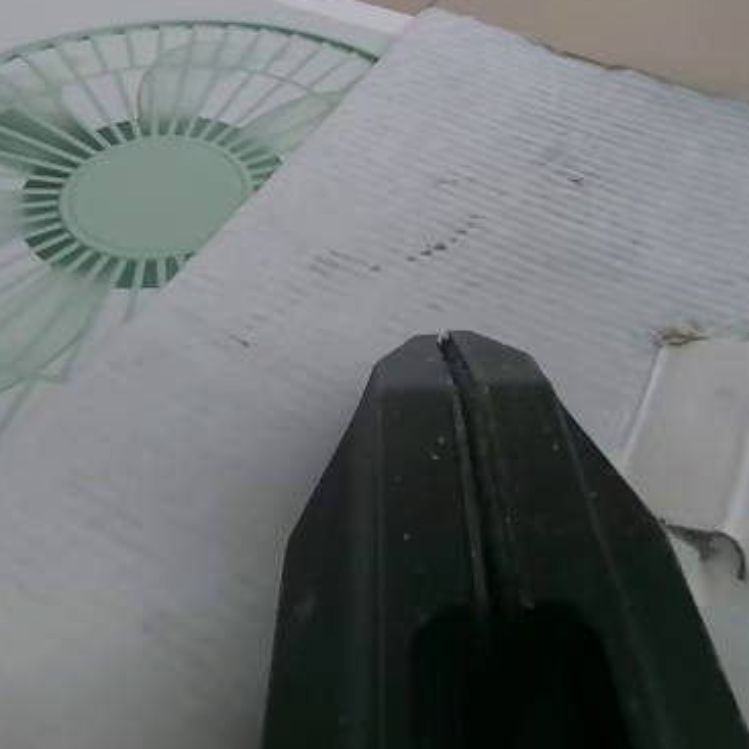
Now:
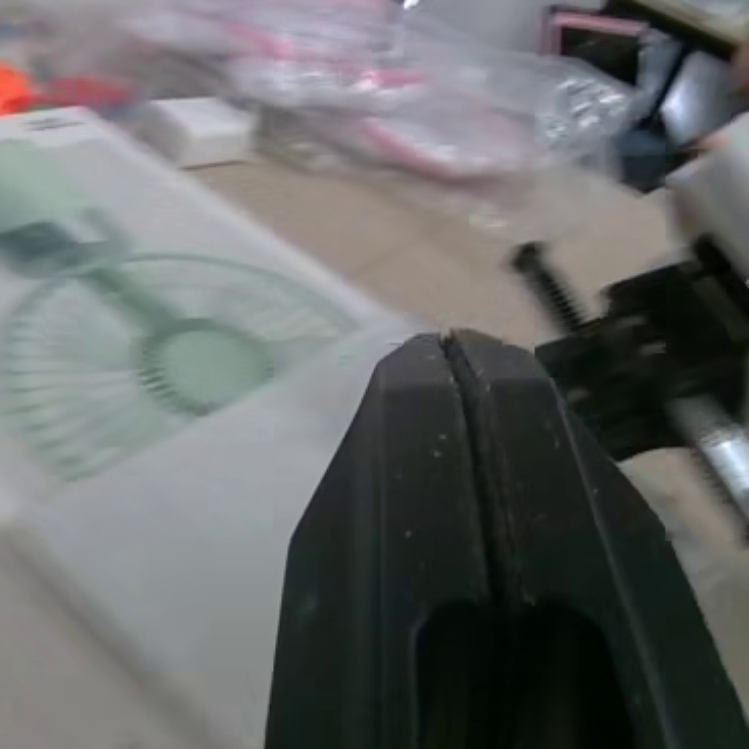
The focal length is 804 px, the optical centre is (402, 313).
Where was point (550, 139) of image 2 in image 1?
out of view
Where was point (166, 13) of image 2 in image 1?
out of view
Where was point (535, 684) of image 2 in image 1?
on the gripper
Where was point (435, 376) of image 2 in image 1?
on the gripper
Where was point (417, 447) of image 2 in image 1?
on the gripper
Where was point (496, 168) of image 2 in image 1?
out of view
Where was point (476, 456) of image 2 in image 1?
on the gripper
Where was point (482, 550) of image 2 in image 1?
on the gripper
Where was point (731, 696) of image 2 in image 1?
on the gripper
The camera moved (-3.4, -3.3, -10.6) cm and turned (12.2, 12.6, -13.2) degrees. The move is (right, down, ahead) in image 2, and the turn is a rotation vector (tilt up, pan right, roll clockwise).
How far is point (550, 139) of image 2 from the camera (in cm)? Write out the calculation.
Match in image 1: out of view, so can't triangulate
Estimated depth ≈ 63.8 cm
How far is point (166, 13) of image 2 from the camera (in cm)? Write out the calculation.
Match in image 1: out of view, so can't triangulate
Estimated depth ≈ 53.6 cm
